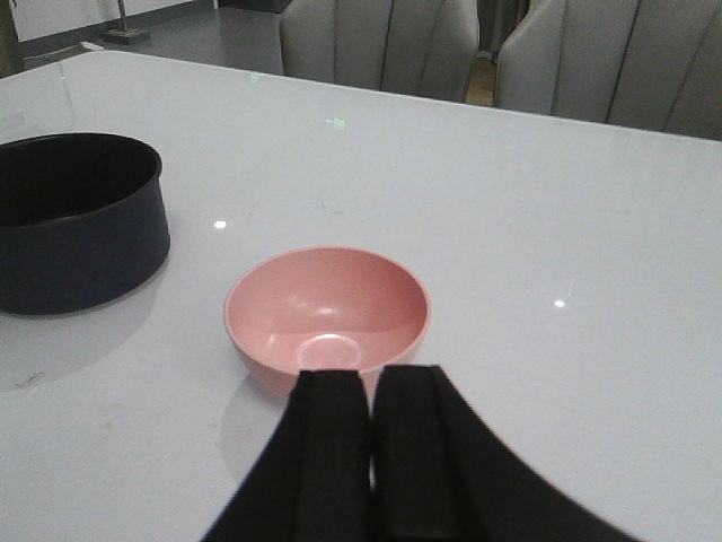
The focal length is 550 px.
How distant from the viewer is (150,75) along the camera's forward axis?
3.118 ft

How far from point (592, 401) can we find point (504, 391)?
5.8 cm

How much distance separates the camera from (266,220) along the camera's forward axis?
1.843 feet

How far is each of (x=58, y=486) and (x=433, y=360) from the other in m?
0.248

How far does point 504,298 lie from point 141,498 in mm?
306

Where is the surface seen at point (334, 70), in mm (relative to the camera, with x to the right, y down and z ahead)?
(-57, -460, 1371)

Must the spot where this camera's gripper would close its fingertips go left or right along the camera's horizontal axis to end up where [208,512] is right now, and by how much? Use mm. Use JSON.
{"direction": "left", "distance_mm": 85}

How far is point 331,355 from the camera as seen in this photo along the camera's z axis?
395 millimetres

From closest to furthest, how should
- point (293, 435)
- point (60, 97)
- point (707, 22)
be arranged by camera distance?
point (293, 435) → point (60, 97) → point (707, 22)

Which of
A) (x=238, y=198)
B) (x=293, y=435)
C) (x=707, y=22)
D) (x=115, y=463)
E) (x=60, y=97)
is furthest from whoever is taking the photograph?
(x=707, y=22)

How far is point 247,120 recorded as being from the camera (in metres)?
0.791

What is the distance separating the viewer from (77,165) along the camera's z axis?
0.525 m

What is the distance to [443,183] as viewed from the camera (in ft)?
2.098

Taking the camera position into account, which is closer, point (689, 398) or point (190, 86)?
point (689, 398)

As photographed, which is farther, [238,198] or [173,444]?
[238,198]

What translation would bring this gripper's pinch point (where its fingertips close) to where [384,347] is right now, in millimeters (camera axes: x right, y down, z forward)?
(16, 31, 274)

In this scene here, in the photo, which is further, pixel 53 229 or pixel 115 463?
pixel 53 229

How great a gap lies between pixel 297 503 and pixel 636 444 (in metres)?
0.342

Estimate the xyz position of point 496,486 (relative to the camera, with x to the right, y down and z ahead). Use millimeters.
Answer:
(19, 31, 75)

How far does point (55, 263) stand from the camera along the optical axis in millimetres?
408

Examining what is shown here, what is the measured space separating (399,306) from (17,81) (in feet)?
2.758

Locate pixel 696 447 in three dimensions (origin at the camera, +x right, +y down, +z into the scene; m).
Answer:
(0.211, 0.118, 0.349)

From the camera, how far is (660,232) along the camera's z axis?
22.03 inches

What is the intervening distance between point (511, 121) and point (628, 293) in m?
0.401

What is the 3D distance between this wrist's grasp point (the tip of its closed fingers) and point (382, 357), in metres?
0.271

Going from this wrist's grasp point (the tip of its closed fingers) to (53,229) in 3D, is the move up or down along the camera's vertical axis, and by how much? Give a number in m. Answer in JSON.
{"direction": "up", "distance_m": 0.051}

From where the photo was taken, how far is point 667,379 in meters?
0.396
